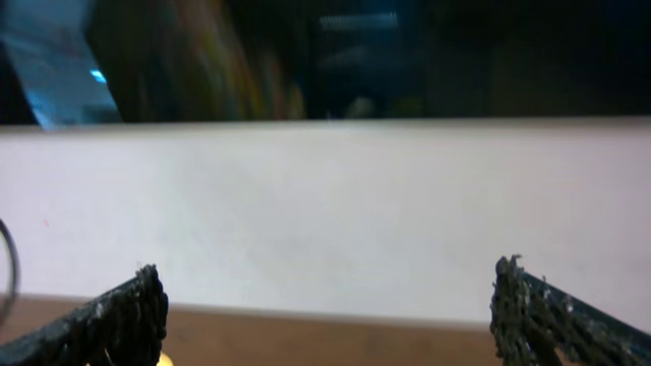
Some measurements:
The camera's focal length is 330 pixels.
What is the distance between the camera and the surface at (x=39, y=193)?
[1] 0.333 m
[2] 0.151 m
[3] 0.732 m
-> 3
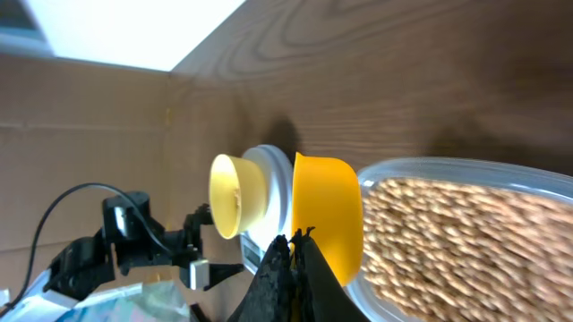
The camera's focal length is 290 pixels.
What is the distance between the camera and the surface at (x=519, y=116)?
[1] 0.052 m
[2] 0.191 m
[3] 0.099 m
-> 2
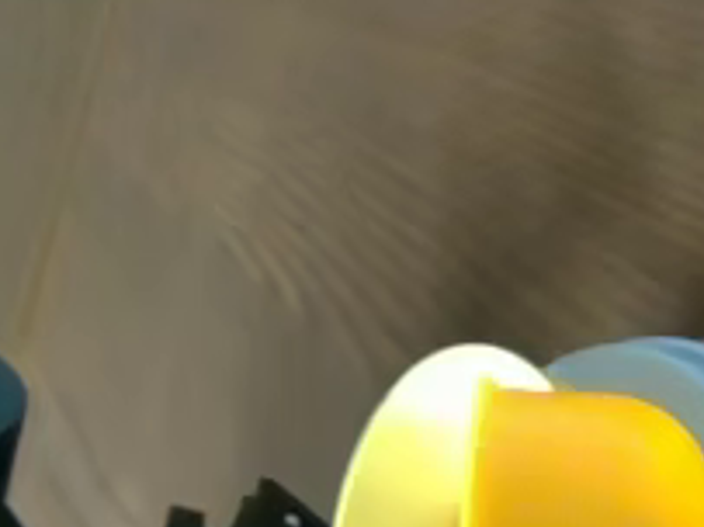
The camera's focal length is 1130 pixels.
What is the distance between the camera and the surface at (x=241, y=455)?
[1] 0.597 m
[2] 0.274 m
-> 1
